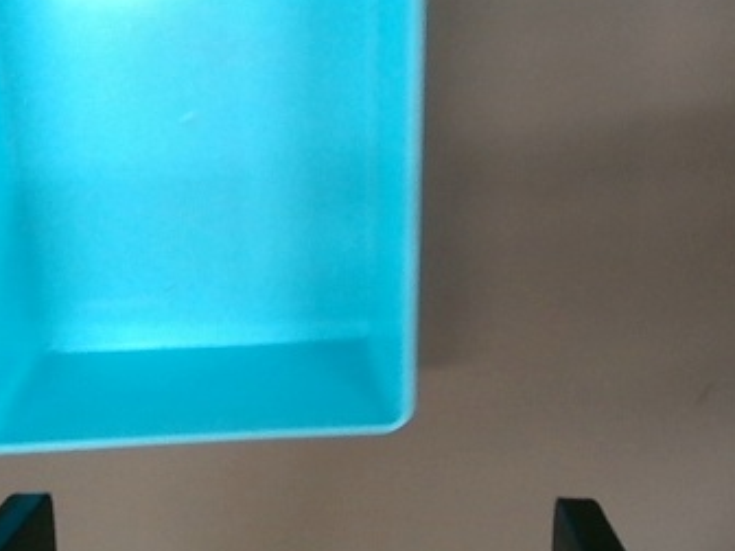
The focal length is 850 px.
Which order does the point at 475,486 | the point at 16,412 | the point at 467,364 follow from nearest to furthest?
the point at 16,412 → the point at 467,364 → the point at 475,486

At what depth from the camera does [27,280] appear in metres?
0.528

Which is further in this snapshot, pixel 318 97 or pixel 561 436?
pixel 561 436

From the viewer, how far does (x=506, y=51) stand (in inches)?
20.21

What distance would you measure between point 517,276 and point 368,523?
214 mm

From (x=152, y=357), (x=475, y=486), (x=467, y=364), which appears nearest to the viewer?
(x=152, y=357)

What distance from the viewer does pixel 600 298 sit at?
23.03 inches

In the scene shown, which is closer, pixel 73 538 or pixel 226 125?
pixel 226 125

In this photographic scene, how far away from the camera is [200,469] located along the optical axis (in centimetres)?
59.5

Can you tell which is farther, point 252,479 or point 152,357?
point 252,479

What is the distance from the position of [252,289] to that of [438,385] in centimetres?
14.7

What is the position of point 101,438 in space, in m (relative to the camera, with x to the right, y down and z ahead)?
(-0.146, 0.089, 0.469)

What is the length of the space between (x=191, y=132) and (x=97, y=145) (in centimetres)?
5.7

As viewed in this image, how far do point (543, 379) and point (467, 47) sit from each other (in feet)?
0.787

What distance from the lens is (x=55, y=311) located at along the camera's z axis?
0.541m

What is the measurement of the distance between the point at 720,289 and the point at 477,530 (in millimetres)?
249

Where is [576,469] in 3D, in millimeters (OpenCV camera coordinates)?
(154, 142, 635)

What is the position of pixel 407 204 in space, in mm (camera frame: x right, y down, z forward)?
(21, -37, 437)

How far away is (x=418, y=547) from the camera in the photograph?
0.643 meters

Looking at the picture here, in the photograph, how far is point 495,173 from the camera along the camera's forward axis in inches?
21.34

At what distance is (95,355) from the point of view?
0.548m

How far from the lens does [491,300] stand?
57.5cm

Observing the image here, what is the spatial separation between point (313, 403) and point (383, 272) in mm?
89
